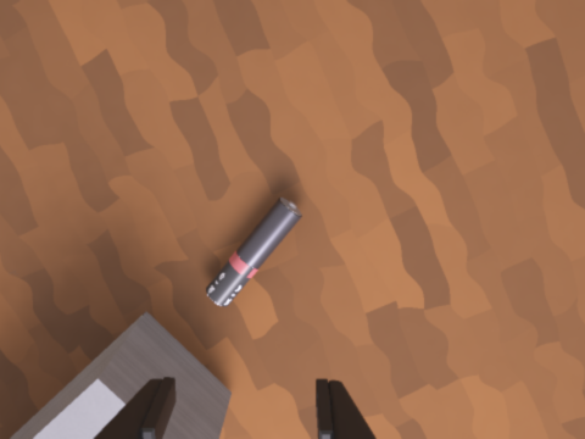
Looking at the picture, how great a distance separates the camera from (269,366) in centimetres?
22.5

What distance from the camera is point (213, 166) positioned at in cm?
20.6

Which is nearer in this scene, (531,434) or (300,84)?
(300,84)

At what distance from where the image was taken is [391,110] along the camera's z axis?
0.198 m

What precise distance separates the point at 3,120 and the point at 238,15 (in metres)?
0.092

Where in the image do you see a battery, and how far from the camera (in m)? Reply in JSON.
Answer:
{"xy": [254, 251], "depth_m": 0.202}

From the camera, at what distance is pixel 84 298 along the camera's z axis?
8.72 inches

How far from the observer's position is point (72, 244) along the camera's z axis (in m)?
0.216

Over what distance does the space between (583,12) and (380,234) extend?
9.6cm

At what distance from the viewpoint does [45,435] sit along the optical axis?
17.9 cm

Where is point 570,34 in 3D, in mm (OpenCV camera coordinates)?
(89, -59, 189)

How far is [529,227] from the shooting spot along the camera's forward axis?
206mm

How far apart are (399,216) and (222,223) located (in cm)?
6.3

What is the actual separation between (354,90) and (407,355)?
0.100 meters

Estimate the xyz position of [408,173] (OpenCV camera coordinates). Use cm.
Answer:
(4.0, -1.6, 20.3)

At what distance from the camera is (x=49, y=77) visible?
20.1 centimetres

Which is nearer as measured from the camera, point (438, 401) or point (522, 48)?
point (522, 48)
